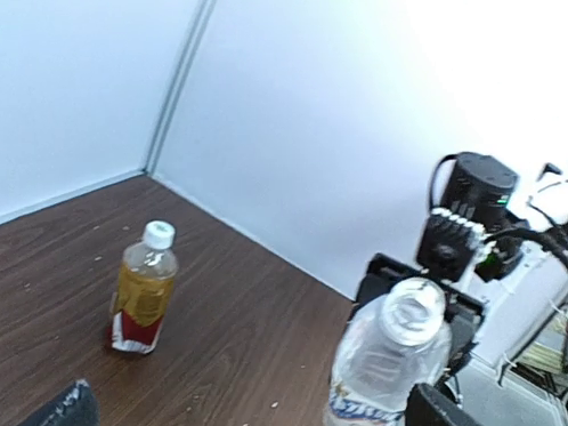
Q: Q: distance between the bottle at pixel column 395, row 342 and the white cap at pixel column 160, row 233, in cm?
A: Taking depth into account, the bottle at pixel column 395, row 342 and the white cap at pixel column 160, row 233 are 29.0 centimetres apart.
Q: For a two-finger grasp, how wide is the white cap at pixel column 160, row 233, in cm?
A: The real width of the white cap at pixel column 160, row 233 is roughly 3.3 centimetres.
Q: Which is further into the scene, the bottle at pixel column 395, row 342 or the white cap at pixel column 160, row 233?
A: Between the bottle at pixel column 395, row 342 and the white cap at pixel column 160, row 233, the more distant from the lens is the white cap.
